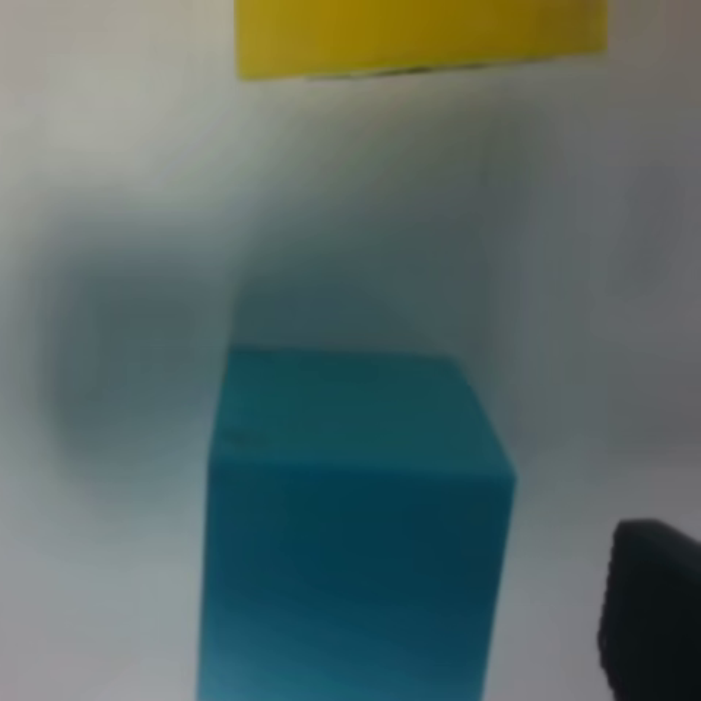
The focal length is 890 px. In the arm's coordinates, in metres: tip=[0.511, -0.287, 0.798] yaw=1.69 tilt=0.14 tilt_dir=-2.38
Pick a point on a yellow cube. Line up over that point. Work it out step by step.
Yellow cube: pixel (421, 31)
Spot straight below the gripper: (255, 573)
Offset right in the image ≈ 0.017 m
Offset up in the image ≈ 0.068 m
Image right, in the arm's axes = (cos(yaw), sin(yaw)) = (cos(1.69), sin(1.69)) = (-0.119, 0.993)
Image up, in the arm's axes = (-sin(yaw), cos(yaw)) = (-0.993, -0.119)
Move = offset right · image right + offset up · image up = 0.017 · (-0.119, 0.993) + 0.068 · (-0.993, -0.119) = (-0.070, 0.009) m
New position = tip + move = (0.511, -0.287) + (-0.070, 0.009) = (0.441, -0.278) m
Distance to move = √((-0.070)² + 0.009²) = 0.071 m
Lined up before the move (within 0.02 m)? 0.071 ≥ 0.02, so no
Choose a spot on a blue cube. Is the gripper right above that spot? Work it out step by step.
Blue cube: pixel (351, 511)
Spot straight below the gripper: (255, 573)
Offset right in the image ≈ 0.012 m
Offset up in the image ≈ 0.010 m
Image right, in the arm's axes = (cos(yaw), sin(yaw)) = (cos(1.69), sin(1.69)) = (-0.119, 0.993)
Image up, in the arm's axes = (-sin(yaw), cos(yaw)) = (-0.993, -0.119)
Move = offset right · image right + offset up · image up = 0.012 · (-0.119, 0.993) + 0.010 · (-0.993, -0.119) = (-0.011, 0.011) m
New position = tip + move = (0.511, -0.287) + (-0.011, 0.011) = (0.500, -0.276) m
Distance to move = √((-0.011)² + 0.011²) = 0.016 m
Lined up (within 0.02 m)? 0.016 < 0.02, so yes
